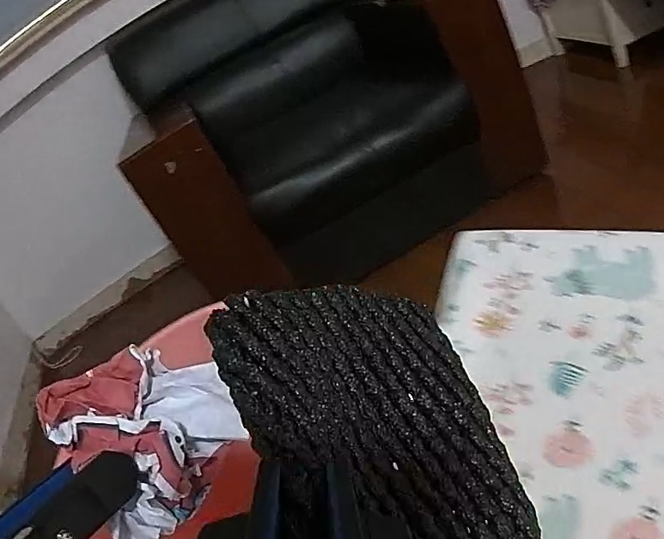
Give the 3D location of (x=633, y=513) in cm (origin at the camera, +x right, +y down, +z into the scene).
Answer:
(13.2, 9.9, 18.3)

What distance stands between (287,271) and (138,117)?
725 millimetres

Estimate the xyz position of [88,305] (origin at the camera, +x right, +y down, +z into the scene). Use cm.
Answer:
(-89.3, 11.2, 180.3)

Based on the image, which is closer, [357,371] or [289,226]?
[357,371]

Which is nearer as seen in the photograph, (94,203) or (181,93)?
(181,93)

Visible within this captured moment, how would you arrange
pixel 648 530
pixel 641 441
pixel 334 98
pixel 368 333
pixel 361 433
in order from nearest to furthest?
pixel 361 433, pixel 368 333, pixel 648 530, pixel 641 441, pixel 334 98

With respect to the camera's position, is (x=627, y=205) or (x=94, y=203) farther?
(x=94, y=203)

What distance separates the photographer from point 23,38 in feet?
4.35

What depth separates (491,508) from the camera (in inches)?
4.61

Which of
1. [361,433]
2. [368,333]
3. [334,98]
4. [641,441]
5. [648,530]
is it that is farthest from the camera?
[334,98]

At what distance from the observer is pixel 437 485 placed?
0.395 ft

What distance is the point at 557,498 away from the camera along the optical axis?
8.10 inches

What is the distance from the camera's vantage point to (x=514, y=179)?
4.108ft

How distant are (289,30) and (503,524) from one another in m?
1.52

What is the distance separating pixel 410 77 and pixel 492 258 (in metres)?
1.01

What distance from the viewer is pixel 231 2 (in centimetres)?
138.4

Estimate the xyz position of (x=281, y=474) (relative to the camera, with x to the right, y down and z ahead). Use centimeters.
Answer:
(-1.2, 4.7, 11.5)

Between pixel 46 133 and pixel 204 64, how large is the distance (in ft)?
1.91

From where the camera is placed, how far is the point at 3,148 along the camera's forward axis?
1.47 meters

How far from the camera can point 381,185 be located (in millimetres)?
1123

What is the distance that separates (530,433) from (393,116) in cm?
96.8

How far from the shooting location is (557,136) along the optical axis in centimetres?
142.6

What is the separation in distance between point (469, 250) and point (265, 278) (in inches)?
33.24
